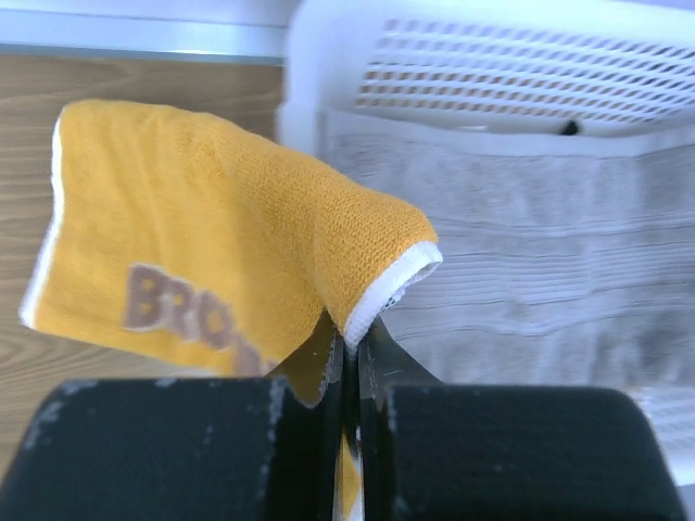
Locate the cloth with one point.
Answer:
(206, 261)

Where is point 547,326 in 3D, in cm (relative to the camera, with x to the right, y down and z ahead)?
(14.5, 4.9, 31.1)

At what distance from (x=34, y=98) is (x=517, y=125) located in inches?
13.13

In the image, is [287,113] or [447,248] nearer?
[287,113]

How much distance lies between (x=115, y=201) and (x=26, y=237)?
10.3 cm

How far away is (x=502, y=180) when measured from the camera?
311 millimetres

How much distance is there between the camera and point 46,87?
0.272m

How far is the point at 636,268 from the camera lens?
1.075ft

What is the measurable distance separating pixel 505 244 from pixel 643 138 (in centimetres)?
13.9

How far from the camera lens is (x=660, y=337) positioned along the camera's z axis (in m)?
0.323

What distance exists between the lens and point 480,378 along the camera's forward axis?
292 mm

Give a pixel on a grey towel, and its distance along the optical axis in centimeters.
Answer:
(543, 271), 31.6 centimeters

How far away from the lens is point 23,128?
10.58 inches

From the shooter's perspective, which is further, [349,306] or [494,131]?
[494,131]

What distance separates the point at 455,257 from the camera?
0.946 feet

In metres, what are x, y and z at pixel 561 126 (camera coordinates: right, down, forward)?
(0.163, -0.103, 0.327)

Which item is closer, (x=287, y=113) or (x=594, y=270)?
(x=287, y=113)

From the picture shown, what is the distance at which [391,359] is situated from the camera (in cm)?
9.6

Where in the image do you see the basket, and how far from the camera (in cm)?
(326,65), 22.4 cm

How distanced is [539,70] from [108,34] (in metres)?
0.276
